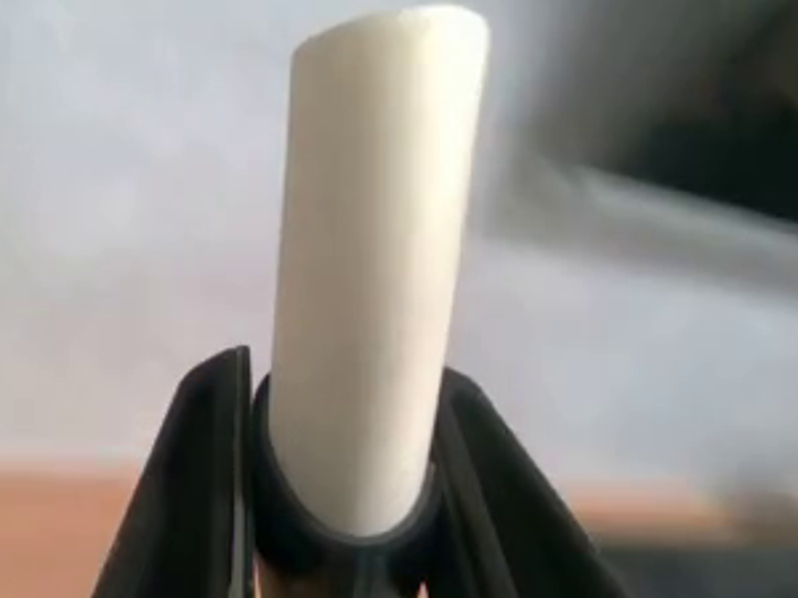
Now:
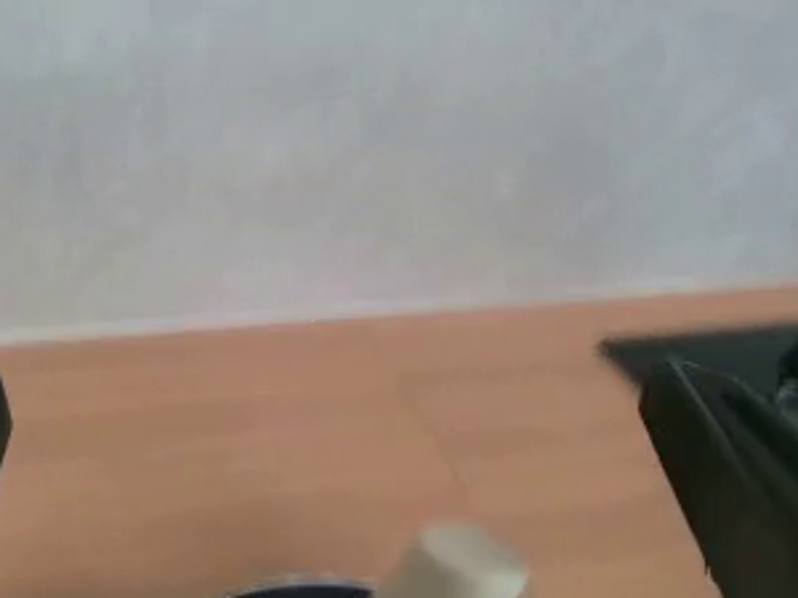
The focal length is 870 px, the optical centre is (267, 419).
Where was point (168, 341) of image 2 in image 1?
[96, 487]
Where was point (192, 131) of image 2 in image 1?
[152, 323]
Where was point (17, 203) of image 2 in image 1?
out of view
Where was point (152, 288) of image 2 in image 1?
[88, 438]
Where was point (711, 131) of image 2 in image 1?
[555, 376]
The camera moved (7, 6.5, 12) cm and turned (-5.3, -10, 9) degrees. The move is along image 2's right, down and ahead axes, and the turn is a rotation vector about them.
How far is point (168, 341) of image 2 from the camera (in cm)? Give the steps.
In image 1: (96, 487)
Lens distortion: small
With the camera's turn undone = (96, 487) rotated by (5.3, 10, -9) degrees = (256, 420)
Disparity in x = 256 - 168 = 88 px
Pixels from centre = 256 - 267 = -11 px
Depth = (focal length * move right - pixels from centre * move ahead) / disparity = (870 * 7 - (-11) * 12) / 88 = (6090 - (-132)) / 88 = 6222 / 88 = 70.7 cm
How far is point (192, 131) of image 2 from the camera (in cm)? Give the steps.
In image 1: (152, 323)
Lens distortion: small
With the camera's turn undone = (152, 323) rotated by (5.3, 10, -9) degrees = (283, 249)
Disparity in y = 249 - 131 = 118 px
Pixels from centre = 249 - 419 = -170 px
Depth = (focal length * move down - pixels from centre * move ahead) / disparity = (870 * 6.5 - (-170) * 12) / 118 = (5655 - (-2040)) / 118 = 7695 / 118 = 65.2 cm
